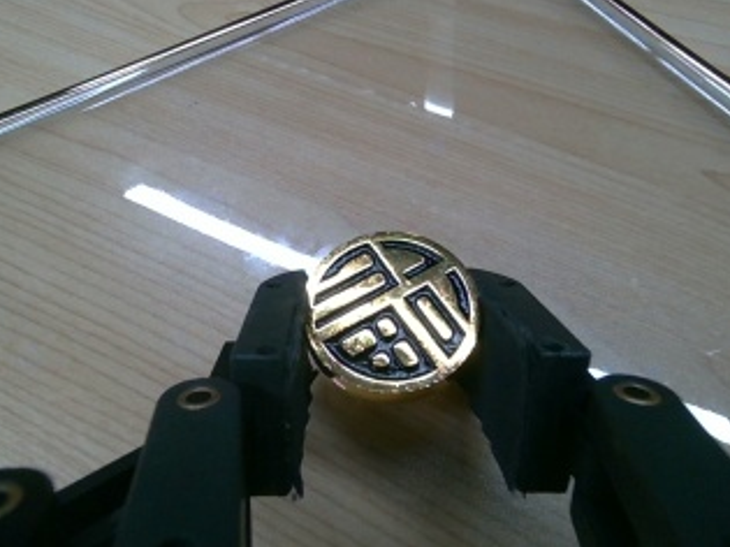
Find the distance between the point at (x=28, y=529) and the camera.
A. 10.3 centimetres
B. 4.8 centimetres
C. 2.2 centimetres
-> B.
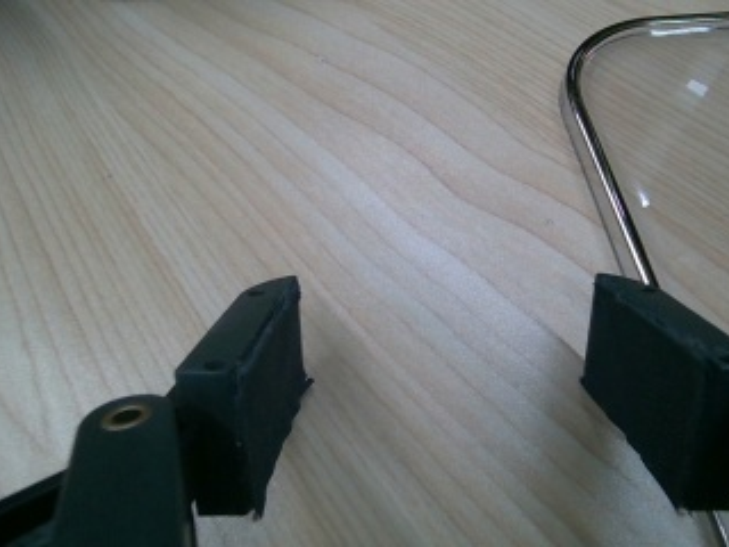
Find the distance between the point at (x=402, y=470) and the camera.
A. 9.5 centimetres
B. 5.1 centimetres
-> A.
